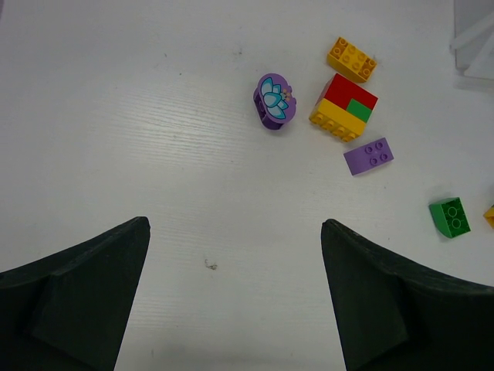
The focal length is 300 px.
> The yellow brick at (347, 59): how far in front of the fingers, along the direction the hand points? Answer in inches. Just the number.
11.7
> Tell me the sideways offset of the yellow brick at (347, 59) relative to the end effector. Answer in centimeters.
13.9 to the right
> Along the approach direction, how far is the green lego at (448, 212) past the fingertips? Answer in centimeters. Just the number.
14.5
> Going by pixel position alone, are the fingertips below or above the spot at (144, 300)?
above
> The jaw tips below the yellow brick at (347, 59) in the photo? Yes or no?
yes
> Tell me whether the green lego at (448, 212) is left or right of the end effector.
right
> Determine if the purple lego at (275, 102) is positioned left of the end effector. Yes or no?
no
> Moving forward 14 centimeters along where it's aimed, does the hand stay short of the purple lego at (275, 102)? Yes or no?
yes
